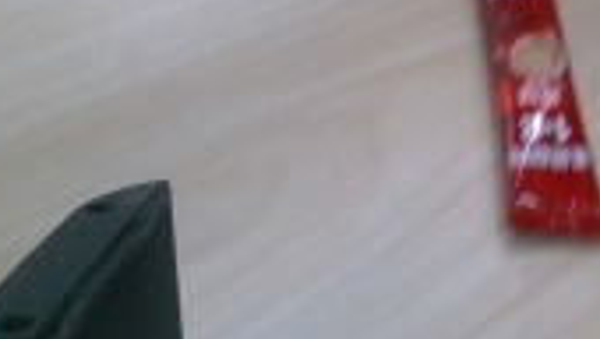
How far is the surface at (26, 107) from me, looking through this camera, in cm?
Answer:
19.8 centimetres
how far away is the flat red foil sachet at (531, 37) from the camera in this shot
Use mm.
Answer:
216 millimetres
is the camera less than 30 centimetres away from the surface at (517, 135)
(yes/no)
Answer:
Yes
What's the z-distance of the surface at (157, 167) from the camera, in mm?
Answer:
191 millimetres
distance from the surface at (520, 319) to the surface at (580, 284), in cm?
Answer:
1.9 centimetres
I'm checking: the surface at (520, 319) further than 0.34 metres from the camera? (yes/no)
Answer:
No
